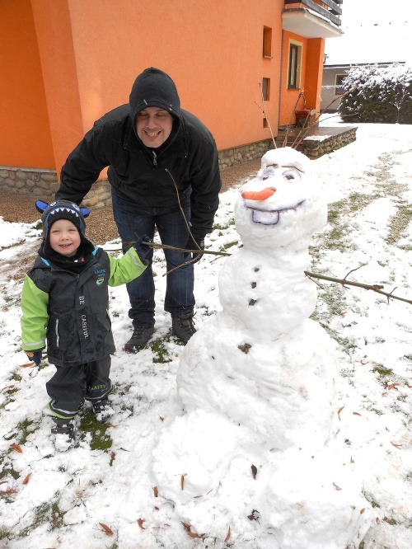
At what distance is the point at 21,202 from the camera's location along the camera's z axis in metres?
6.31

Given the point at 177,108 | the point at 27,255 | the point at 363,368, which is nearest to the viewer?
the point at 177,108

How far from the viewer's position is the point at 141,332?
9.76ft

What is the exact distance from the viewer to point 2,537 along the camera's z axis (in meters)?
1.74

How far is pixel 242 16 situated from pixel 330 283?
743 cm

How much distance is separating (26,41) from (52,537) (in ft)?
20.9

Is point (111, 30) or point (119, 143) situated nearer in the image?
point (119, 143)

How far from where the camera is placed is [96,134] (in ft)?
7.59

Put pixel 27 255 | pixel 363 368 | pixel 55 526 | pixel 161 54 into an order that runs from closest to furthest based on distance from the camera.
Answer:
pixel 55 526 < pixel 363 368 < pixel 27 255 < pixel 161 54

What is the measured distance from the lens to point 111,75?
557 cm

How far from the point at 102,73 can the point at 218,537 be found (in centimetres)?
561

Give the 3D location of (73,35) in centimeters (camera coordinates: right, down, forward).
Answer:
(-165, -298, 491)

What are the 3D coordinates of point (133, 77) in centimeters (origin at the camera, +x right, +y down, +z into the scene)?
(-110, -299, 598)

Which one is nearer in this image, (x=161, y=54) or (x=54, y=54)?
(x=54, y=54)

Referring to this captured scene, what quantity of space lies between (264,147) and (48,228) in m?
10.0

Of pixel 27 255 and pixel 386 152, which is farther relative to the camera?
pixel 386 152

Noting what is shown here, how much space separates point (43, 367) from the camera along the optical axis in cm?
277

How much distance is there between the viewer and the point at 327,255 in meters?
4.48

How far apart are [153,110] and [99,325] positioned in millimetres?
1169

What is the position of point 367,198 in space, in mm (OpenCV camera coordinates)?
(2729, -1285, 6621)

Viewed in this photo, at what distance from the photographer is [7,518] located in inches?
71.3

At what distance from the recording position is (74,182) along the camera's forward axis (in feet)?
8.16

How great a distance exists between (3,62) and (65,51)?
5.56 ft
